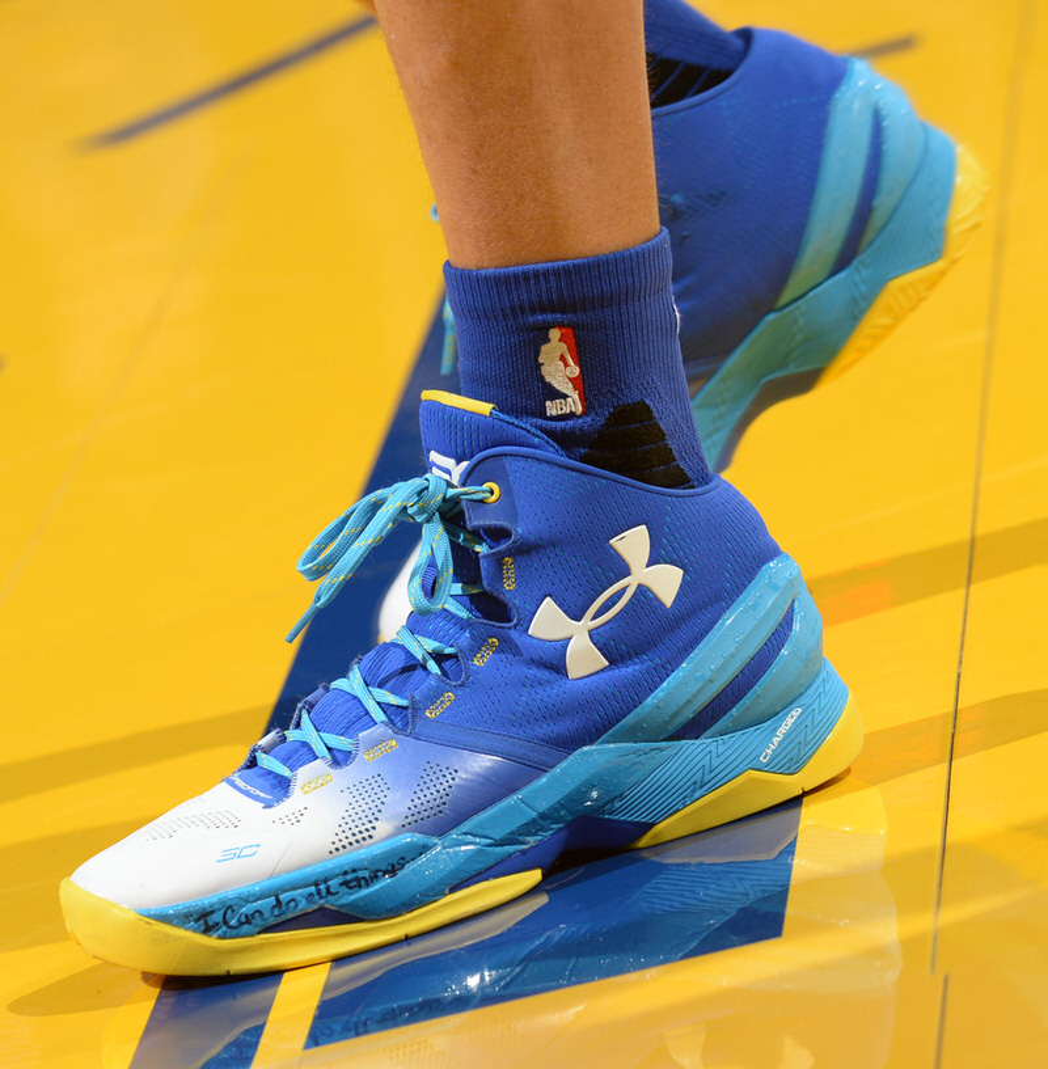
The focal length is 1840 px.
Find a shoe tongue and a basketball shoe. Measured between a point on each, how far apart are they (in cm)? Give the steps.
Shoe tongue: pixel (392, 662), depth ~ 71.4 cm
Basketball shoe: pixel (494, 713), depth ~ 68.9 cm
Gap in the image plane ~ 4.4 cm
Depth gap = 71.4 - 68.9 = 2.5 cm
Total distance = sqrt(gap in the image plane**2 + depth gap**2) = sqrt(4.4**2 + 2.5**2) = 5.1 cm
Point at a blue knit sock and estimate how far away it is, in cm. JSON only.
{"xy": [586, 359], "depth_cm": 68.1}
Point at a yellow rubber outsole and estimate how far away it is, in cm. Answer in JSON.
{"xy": [349, 939], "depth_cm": 67.1}
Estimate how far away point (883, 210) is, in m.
0.895
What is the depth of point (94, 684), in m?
0.939
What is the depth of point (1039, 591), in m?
0.806
